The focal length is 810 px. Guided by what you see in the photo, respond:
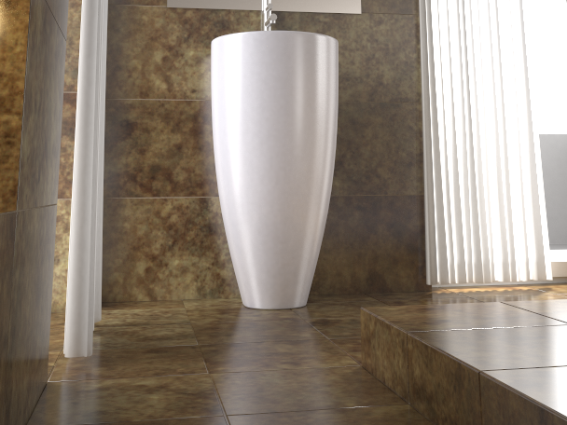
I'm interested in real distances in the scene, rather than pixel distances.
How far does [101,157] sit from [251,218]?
0.55 m

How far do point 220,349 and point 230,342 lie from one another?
0.32ft

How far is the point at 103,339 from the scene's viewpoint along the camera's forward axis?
2285mm

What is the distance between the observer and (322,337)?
227 centimetres

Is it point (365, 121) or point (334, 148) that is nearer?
point (334, 148)

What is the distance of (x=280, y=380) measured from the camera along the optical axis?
70.5 inches

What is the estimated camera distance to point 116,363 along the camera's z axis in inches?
77.9

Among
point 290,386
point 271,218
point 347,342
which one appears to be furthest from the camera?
point 271,218

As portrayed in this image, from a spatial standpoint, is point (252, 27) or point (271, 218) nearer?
point (271, 218)

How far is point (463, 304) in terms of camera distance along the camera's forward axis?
76.4 inches

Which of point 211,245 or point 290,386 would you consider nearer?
point 290,386

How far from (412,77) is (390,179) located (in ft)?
1.35

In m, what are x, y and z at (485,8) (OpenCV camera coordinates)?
(0.83, -0.81, 3.19)

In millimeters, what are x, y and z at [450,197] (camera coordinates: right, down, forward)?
(644, -60, 3171)

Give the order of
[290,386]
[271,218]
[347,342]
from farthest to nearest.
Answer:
[271,218], [347,342], [290,386]

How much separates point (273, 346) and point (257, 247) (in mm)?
609

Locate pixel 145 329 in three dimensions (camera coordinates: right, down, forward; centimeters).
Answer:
(-39, 31, 244)

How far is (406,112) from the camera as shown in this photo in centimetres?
318

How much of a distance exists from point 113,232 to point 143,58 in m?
0.64

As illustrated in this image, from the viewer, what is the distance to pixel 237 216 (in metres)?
2.75

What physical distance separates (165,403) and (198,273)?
1.44m

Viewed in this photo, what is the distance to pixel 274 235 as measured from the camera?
2.71m

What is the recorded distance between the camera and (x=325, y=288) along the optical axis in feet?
10.3
